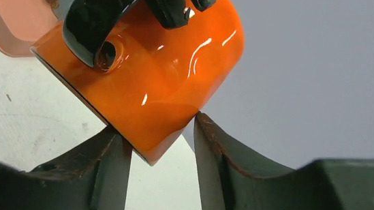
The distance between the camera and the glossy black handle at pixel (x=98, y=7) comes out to 3 inches.
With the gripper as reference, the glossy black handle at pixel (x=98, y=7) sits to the left.
